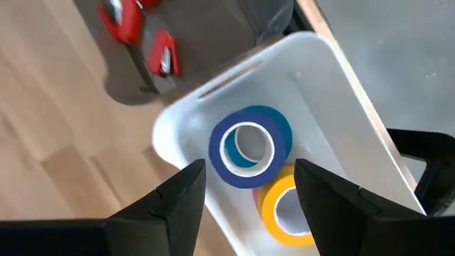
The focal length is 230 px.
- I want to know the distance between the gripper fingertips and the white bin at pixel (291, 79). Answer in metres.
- It's 0.134 m.
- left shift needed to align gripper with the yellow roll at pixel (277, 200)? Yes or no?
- No
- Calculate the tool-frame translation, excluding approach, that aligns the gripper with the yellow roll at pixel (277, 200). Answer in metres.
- Move 0.025 m right and 0.059 m down.
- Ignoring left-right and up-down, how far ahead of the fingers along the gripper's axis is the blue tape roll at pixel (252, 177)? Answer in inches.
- Around 2.3 in to go.
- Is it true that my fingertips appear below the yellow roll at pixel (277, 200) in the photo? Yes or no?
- No.
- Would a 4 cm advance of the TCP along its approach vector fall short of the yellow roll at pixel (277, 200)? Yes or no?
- Yes
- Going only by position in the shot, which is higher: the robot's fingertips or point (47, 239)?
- In the shot, the robot's fingertips appear higher than point (47, 239).
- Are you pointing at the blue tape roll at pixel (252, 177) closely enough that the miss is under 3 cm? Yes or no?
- No
